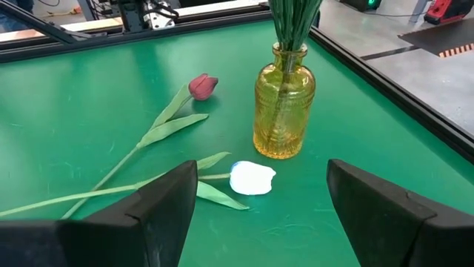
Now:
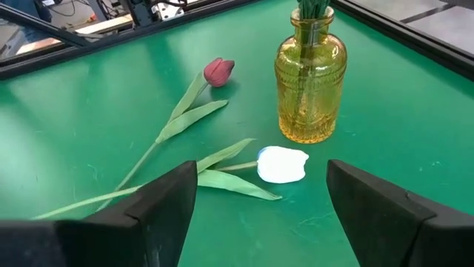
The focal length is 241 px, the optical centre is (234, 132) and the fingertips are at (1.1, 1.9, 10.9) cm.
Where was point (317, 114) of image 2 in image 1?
[286, 132]
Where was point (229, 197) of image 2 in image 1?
[200, 204]
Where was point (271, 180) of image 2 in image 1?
[241, 192]
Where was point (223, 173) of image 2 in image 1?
[198, 181]
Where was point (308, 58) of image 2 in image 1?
[284, 83]
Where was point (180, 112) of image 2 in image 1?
[163, 120]
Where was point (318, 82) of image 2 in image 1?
[289, 104]
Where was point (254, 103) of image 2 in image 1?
[232, 118]
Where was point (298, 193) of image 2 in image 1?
[263, 205]
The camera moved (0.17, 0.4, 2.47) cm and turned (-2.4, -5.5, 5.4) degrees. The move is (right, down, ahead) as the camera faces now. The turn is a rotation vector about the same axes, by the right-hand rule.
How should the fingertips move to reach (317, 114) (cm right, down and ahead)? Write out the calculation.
Match in image 1: (286, 132)
Lens distortion: small
Corrected for the turn = (286, 132) rotated by (2.4, 5.5, -5.4) degrees = (310, 116)
Parallax in x = 310 - 317 = -7 px, too small to triangulate
Depth: about 22.4 cm
Right of the camera = (x - centre x) * depth / focal length = (317 - 234) * 22.4 / 241 = 7.7 cm
Down from the camera = (y - centre y) * depth / focal length = (114 - 132) * 22.4 / 241 = -1.7 cm
Offset = (right, down, depth) - fingertips = (7.7, -1.7, 22.4) - (1.1, 1.9, 10.9) = (6.6, -3.6, 11.5) cm
Would closing now pinch that exact spot? no
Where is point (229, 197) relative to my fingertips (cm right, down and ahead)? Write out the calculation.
Match in image 1: (200, 204)
Lens distortion: small
Corrected for the turn = (200, 204) rotated by (2.4, 5.5, -5.4) degrees = (230, 194)
Parallax in y = 194 - 197 = -3 px, too small to triangulate
Depth: about 23.4 cm
Right of the camera = (x - centre x) * depth / focal length = (229 - 234) * 23.4 / 241 = -0.5 cm
Down from the camera = (y - centre y) * depth / focal length = (197 - 132) * 23.4 / 241 = 6.3 cm
Offset = (right, down, depth) - fingertips = (-0.5, 6.3, 23.4) - (1.1, 1.9, 10.9) = (-1.6, 4.4, 12.5) cm
Would closing now pinch that exact spot? no
